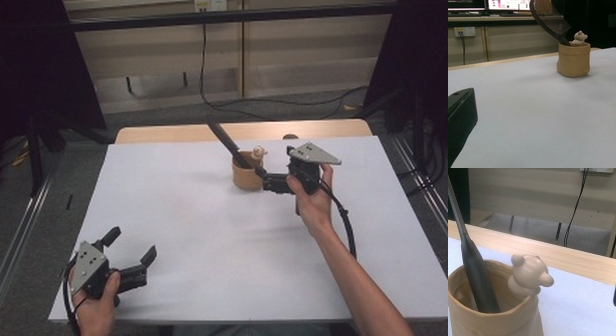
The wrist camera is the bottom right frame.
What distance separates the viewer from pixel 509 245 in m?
0.422

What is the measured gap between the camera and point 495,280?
0.695 feet

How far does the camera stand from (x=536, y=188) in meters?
1.452

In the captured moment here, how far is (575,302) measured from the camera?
27.1cm

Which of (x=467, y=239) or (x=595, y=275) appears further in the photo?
(x=595, y=275)

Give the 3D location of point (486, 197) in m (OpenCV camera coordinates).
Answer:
(-0.352, -0.419, 1.635)

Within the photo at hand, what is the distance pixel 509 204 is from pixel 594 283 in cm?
137.0

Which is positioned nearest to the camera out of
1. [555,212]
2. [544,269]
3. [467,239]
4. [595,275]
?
[544,269]

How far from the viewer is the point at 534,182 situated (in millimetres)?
1437

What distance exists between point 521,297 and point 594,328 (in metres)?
0.110

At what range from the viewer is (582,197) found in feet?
4.501

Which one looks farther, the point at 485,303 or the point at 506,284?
the point at 506,284

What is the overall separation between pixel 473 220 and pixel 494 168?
1.641 ft

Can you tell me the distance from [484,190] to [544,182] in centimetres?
47.5

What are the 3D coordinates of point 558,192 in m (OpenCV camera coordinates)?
(0.158, -0.373, 1.409)

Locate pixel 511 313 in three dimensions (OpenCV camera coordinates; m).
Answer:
(-0.015, 0.042, 0.150)

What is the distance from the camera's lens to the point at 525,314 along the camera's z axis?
161 millimetres

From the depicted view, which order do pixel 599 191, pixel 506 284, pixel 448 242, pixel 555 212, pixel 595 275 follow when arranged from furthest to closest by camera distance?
pixel 555 212, pixel 599 191, pixel 448 242, pixel 595 275, pixel 506 284

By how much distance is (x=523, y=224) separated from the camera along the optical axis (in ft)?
6.698

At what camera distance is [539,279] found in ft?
0.526

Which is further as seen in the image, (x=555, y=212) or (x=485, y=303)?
(x=555, y=212)

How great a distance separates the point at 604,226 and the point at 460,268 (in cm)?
134.8

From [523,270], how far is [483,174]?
1.540m
